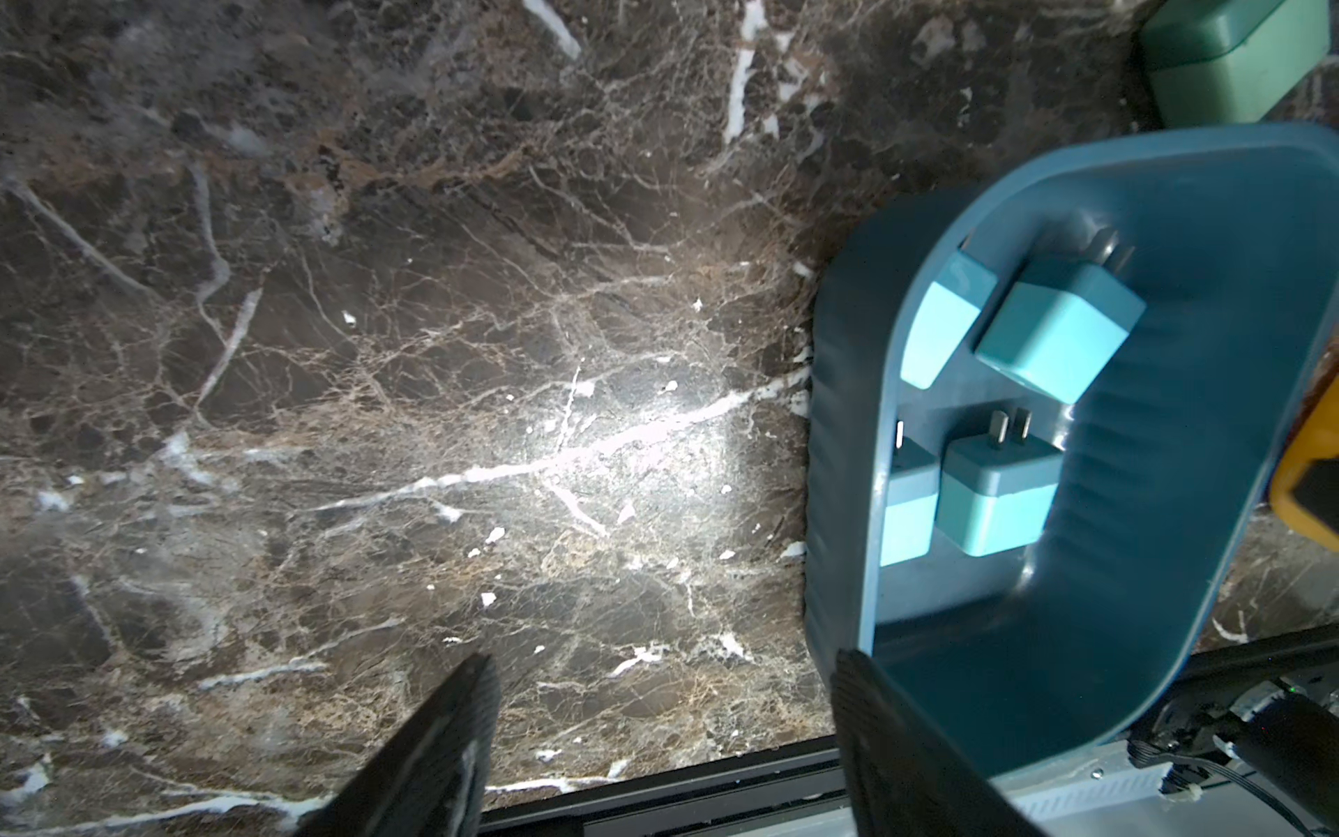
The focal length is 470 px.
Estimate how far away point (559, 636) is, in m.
0.217
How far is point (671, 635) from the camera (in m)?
0.231
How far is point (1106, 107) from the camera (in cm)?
18.3
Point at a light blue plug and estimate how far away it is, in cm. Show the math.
Location: (1001, 475)
Opposite edges: (990, 554), (1008, 419)
Apparent size = √((1008 - 990)² + (554 - 419)²) = 136 px
Actual size ≈ 5.8 cm
Depth = focal length × actual size / apparent size = 470 × 5.8 / 136 = 20.0 cm
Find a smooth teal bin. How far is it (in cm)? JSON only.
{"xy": [1034, 643], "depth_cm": 25.2}
